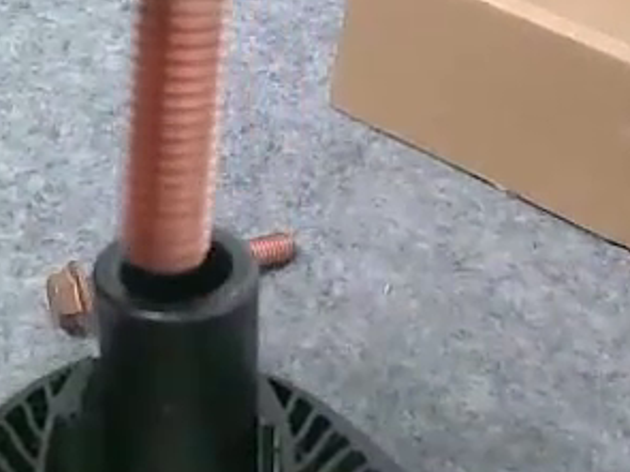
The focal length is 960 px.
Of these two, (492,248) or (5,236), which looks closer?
(5,236)

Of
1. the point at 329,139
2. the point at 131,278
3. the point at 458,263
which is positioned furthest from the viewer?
the point at 329,139

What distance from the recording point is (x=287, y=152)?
0.324 m

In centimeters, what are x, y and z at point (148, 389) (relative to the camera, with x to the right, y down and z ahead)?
(-1.9, 1.8, 11.2)

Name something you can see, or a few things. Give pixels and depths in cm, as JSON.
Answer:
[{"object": "sleeve", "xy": [171, 406], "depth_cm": 11.3}]

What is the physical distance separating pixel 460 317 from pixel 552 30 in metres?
0.087

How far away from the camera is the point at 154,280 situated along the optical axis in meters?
0.109

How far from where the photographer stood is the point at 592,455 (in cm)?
27.2

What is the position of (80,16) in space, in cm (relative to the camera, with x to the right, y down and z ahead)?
(-8.7, -8.1, 34.9)

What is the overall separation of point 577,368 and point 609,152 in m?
0.065

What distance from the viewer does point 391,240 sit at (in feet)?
1.008

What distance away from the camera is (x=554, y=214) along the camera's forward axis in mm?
325

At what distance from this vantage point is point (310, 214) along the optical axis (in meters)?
0.309

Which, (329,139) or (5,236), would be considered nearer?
(5,236)

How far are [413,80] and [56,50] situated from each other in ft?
0.416

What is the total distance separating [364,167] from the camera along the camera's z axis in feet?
1.066

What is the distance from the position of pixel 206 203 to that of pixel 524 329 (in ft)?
0.674

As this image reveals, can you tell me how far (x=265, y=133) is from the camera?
328 mm
